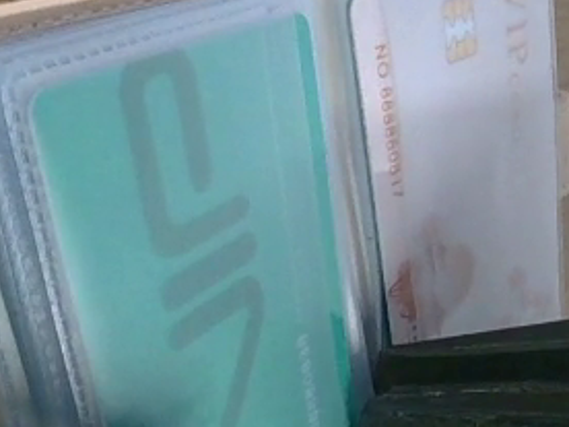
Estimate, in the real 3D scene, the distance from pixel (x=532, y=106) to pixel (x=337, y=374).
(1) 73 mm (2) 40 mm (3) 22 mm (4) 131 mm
1
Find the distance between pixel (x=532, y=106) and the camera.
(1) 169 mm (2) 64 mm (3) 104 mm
1
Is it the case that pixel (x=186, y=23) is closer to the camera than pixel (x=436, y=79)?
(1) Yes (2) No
1
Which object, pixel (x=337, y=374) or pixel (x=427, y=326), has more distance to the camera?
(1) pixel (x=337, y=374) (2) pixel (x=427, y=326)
2
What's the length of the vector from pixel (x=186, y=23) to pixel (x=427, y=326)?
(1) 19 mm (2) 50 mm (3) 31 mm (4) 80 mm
4
